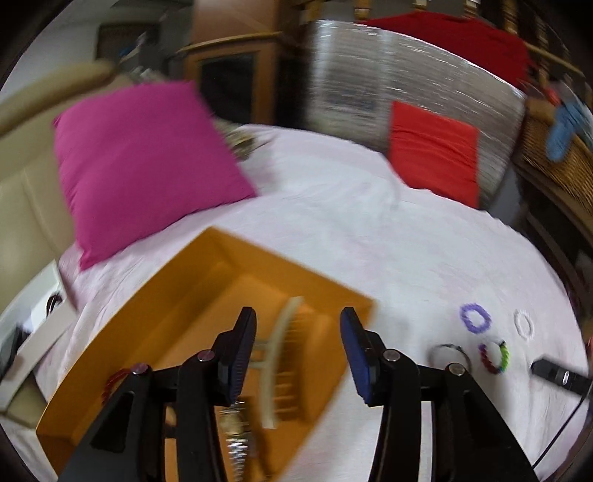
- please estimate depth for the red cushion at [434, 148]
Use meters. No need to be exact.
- 0.67 m
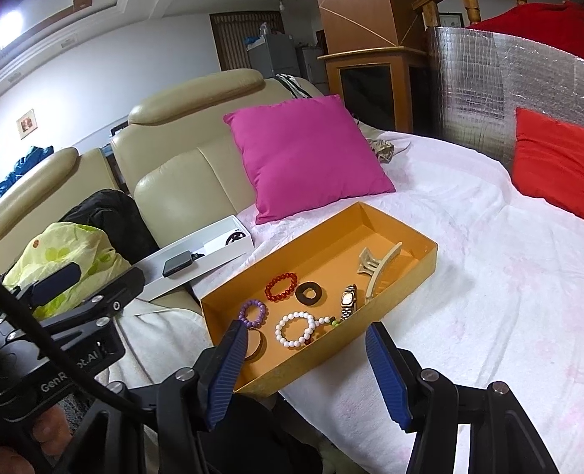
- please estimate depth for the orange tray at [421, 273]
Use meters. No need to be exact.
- 0.35 m
